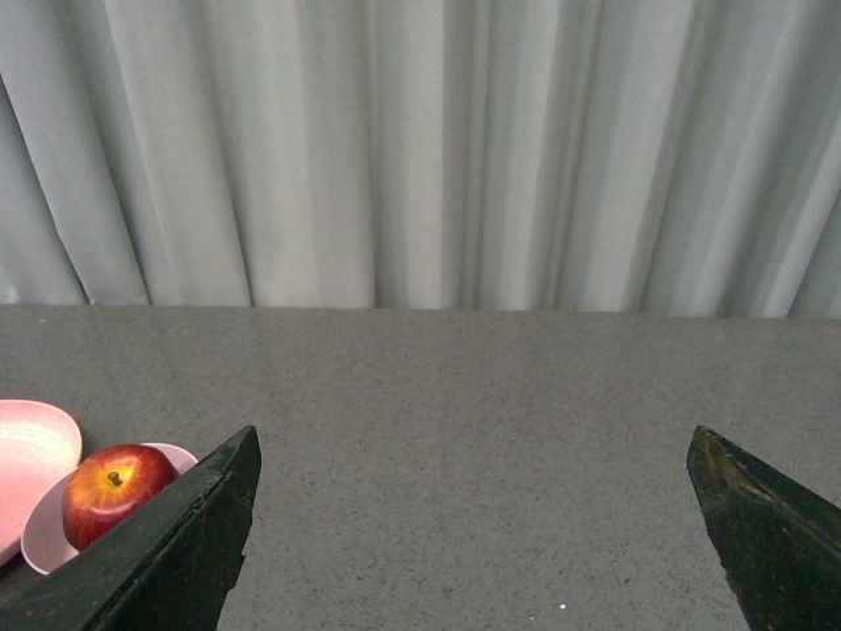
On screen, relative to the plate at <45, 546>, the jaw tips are higher.
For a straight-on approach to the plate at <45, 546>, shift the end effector 28.2 cm to the left and 26.1 cm down.
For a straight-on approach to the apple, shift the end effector 21.3 cm to the left and 19.8 cm down.
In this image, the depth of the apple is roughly 35.1 cm.
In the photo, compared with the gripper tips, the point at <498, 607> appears lower.
